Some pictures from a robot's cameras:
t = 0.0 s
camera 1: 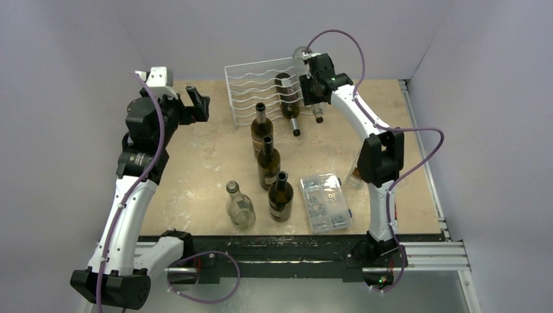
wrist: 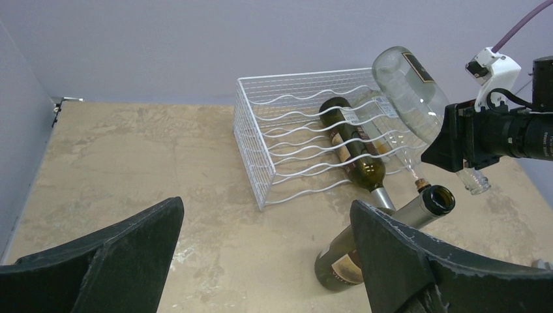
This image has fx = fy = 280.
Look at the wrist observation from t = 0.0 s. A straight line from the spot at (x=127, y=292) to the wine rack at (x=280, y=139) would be 0.549 m long.
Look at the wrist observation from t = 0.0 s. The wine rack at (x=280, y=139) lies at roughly 0.632 m from the camera.
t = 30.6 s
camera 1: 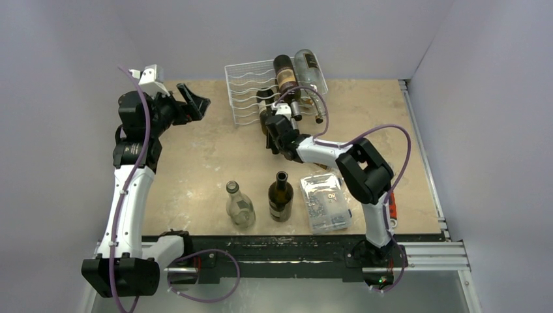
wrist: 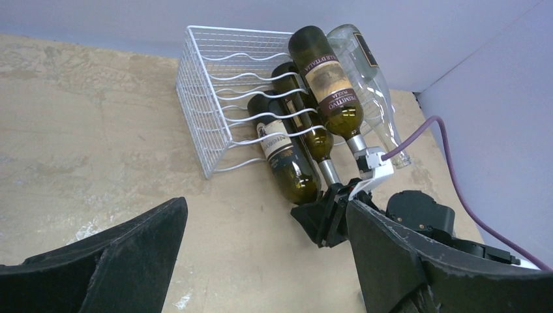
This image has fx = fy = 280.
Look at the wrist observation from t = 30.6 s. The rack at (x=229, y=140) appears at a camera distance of 0.377 m.
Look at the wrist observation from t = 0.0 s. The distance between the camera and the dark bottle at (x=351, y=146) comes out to 0.570 m.
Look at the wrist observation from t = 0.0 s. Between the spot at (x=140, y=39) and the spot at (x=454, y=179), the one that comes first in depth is the spot at (x=140, y=39).
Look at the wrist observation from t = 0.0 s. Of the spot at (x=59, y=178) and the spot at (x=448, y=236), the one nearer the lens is the spot at (x=59, y=178).
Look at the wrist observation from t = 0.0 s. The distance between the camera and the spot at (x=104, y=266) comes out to 0.080 m.
